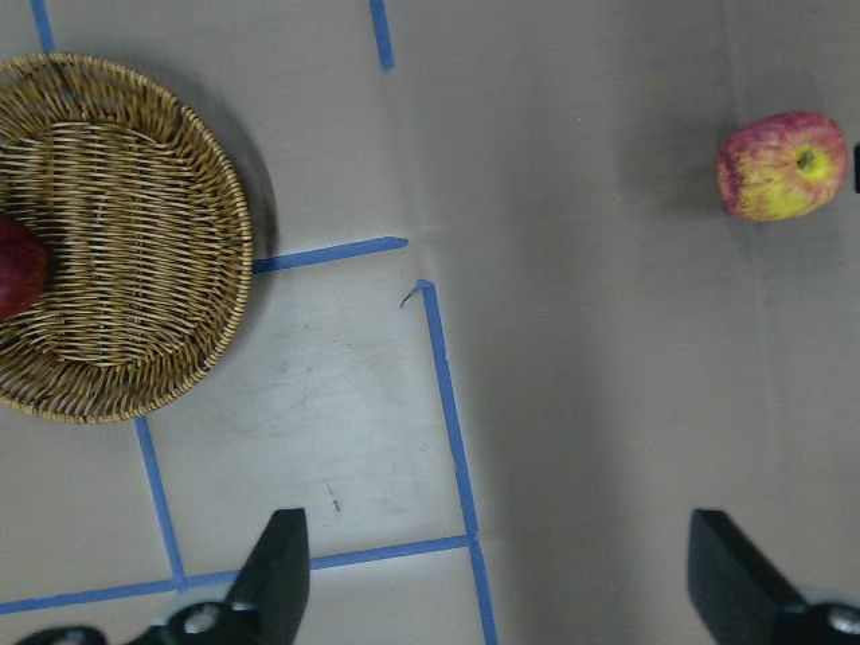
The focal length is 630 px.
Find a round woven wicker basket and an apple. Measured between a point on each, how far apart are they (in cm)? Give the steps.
Round woven wicker basket: pixel (114, 174), depth ~ 44.8 cm
Apple: pixel (784, 164), depth ~ 38.2 cm
Offset in the image plane ~ 44.3 cm
Depth offset = 44.8 - 38.2 = 6.6 cm
Straight-line distance = sqrt(offset in the image plane**2 + depth offset**2) = sqrt(44.3**2 + 6.6**2) = 44.8 cm
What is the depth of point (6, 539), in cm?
49.8
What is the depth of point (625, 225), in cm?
45.2
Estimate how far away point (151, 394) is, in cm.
44.7
